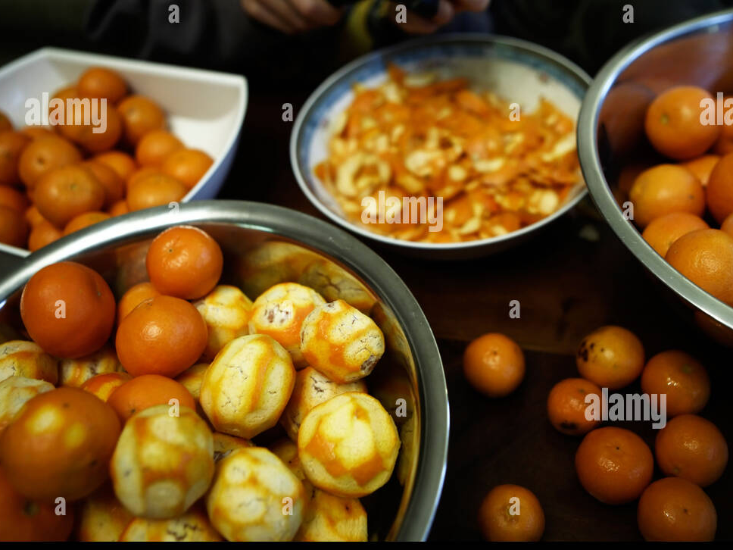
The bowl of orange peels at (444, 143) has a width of 22.7 centimetres.
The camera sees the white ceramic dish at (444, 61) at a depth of 62.3 centimetres.
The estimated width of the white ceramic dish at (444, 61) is 18.8 centimetres.
